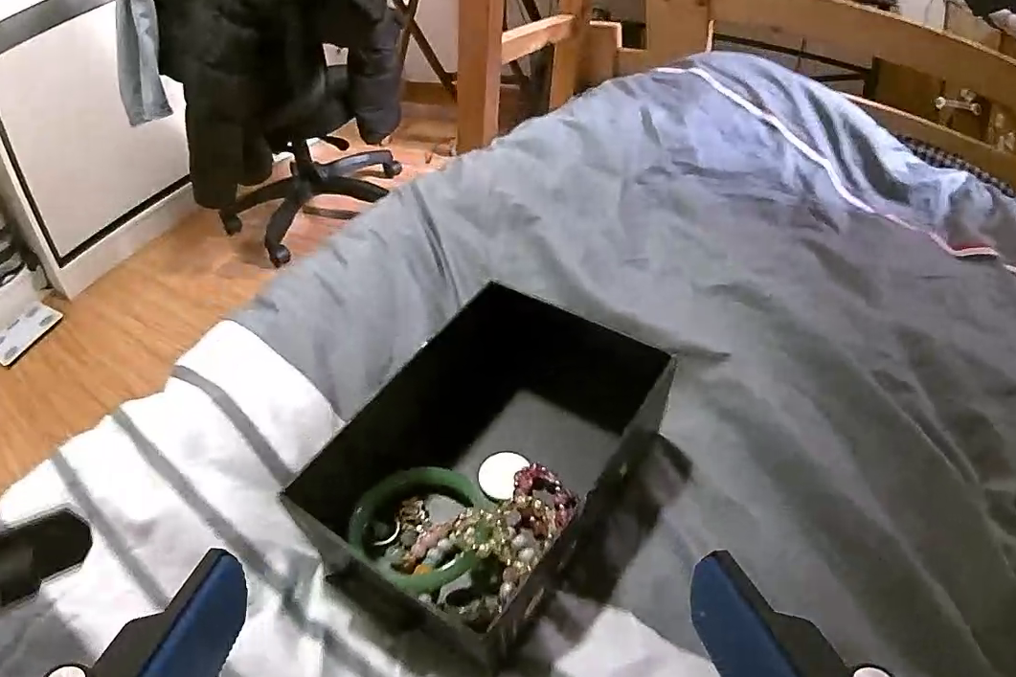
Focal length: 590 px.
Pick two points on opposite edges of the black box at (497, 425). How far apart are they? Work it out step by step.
Real size ≈ 18.7 cm
Endpoints: (370, 611), (574, 315)
Apparent size = √((574 - 370)² + (611 - 315)²) = 359 px
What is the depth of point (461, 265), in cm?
40.6
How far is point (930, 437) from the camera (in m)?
0.29
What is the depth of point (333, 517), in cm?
29.8
